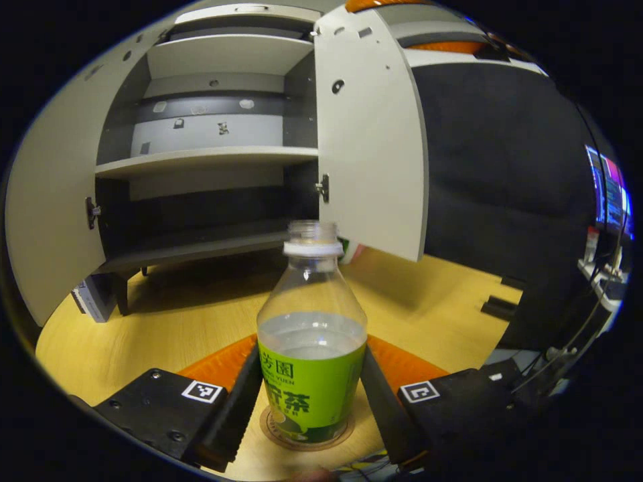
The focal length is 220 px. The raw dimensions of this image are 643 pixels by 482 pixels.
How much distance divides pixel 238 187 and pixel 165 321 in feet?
1.514

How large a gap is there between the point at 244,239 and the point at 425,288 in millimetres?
404

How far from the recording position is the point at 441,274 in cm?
48.4

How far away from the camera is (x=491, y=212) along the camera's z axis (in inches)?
34.89

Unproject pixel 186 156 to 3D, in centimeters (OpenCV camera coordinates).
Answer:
(-22.6, -16.4, 28.3)

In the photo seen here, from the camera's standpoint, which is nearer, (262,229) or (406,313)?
(406,313)

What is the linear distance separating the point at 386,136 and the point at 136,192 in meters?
0.630

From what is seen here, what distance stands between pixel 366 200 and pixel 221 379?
30.4cm

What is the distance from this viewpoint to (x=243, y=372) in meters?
0.086

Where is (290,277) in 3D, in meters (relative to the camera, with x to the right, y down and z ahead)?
(-0.017, 0.022, 0.113)

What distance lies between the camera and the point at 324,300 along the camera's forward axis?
0.349 feet

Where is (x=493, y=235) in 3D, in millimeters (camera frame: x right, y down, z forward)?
(969, -42, 913)

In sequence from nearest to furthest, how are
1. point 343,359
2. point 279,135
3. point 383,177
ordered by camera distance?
point 343,359 < point 383,177 < point 279,135

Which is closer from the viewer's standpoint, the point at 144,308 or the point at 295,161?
the point at 144,308

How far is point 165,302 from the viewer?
349mm

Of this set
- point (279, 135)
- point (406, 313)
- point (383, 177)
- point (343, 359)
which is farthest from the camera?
point (279, 135)

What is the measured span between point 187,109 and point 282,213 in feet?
1.678

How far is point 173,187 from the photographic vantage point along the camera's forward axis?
481mm

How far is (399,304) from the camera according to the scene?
0.369 metres

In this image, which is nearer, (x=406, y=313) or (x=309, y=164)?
(x=406, y=313)

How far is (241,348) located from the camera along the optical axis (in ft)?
0.367

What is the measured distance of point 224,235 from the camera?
17.11 inches

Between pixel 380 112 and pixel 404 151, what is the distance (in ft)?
0.287
